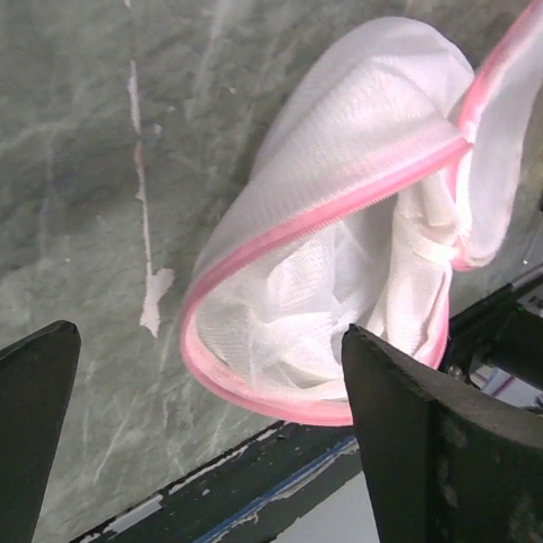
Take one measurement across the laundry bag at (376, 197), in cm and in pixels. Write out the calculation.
True span ≈ 17.4 cm
Opposite edges: (265, 414), (454, 46)
Span in the image = √((454 − 265)² + (414 − 46)²) = 414 px
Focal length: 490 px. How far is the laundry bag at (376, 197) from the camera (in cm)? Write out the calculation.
Distance = focal length × true span ÷ span in the image = 490 × 17.4 ÷ 414 = 20.6 cm
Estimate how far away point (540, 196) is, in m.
0.431
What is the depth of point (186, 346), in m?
0.187
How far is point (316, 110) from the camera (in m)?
0.152
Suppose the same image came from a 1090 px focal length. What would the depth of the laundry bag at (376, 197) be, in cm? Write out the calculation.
Distance = focal length × true span ÷ span in the image = 1090 × 17.4 ÷ 414 = 45.8 cm
